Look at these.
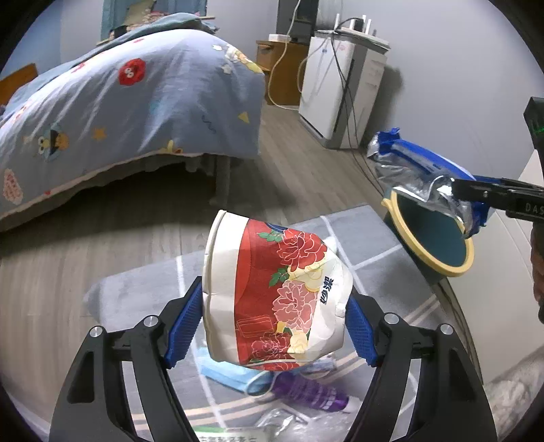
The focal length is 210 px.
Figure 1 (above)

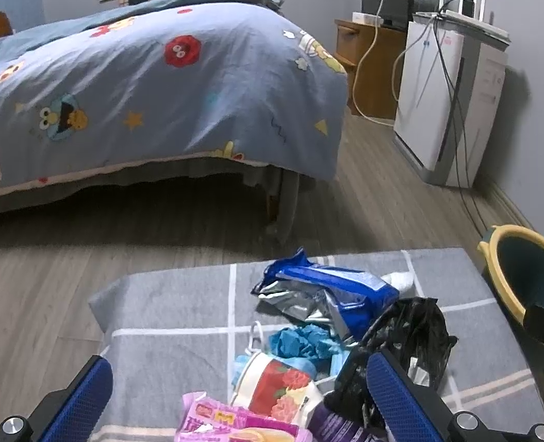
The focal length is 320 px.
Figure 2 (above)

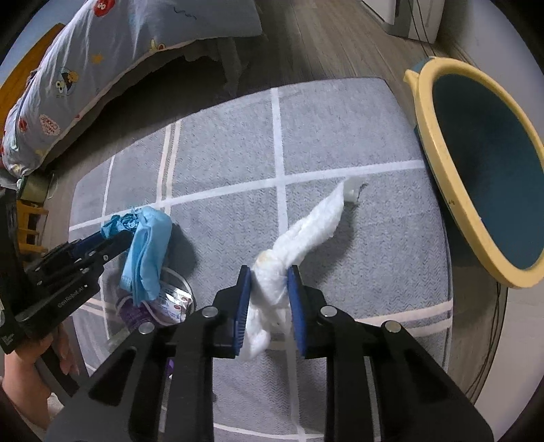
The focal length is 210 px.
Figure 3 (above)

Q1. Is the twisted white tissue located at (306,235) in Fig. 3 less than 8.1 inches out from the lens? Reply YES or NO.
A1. YES

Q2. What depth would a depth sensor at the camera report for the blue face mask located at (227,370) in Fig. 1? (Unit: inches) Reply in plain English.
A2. 7.1 inches.

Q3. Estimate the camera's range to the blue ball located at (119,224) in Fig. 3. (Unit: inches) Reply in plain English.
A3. Depth: 6.8 inches.

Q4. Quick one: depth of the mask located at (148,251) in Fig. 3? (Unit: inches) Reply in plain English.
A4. It's about 5.8 inches away.

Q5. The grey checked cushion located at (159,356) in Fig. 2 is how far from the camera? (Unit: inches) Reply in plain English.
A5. That's 12.0 inches.

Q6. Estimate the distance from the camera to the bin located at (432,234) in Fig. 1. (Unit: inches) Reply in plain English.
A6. 18.4 inches, roughly.

